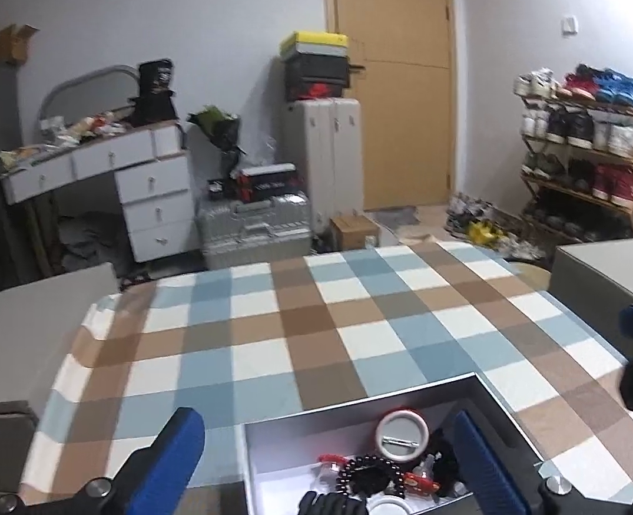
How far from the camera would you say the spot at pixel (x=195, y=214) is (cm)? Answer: Looks like 165.2 centimeters.
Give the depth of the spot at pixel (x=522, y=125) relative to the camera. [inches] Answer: Depth: 57.5 inches.
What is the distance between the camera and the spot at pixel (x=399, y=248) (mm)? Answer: About 651 millimeters.
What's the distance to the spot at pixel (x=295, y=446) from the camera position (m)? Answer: Roughly 0.236 meters from the viewpoint.
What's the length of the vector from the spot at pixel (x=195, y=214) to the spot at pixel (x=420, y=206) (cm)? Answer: That's roughly 154.1 centimeters.
